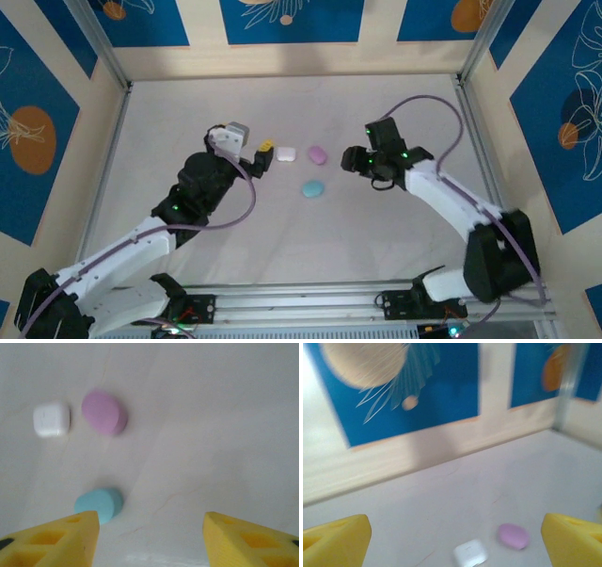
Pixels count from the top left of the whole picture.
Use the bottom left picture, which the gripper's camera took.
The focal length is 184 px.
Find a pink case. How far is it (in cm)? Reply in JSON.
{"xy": [104, 412], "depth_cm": 20.8}
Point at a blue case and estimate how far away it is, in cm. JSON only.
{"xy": [99, 504], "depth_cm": 21.3}
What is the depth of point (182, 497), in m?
0.197
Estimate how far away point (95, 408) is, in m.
0.212
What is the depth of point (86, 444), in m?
0.248
